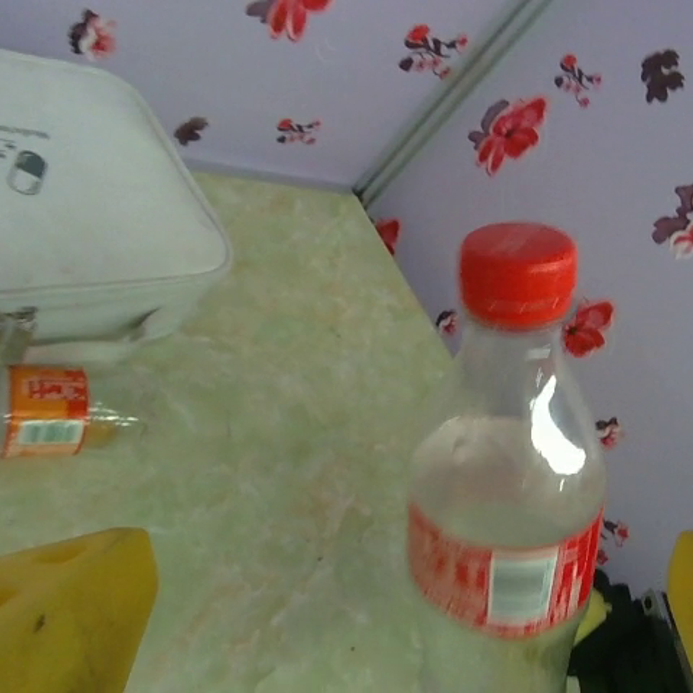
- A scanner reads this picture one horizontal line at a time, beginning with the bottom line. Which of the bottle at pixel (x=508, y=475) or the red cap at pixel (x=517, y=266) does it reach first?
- the bottle
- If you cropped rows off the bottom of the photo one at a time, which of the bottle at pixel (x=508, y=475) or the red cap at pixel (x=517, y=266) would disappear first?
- the bottle
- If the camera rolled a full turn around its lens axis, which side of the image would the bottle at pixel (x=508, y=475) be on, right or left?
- right
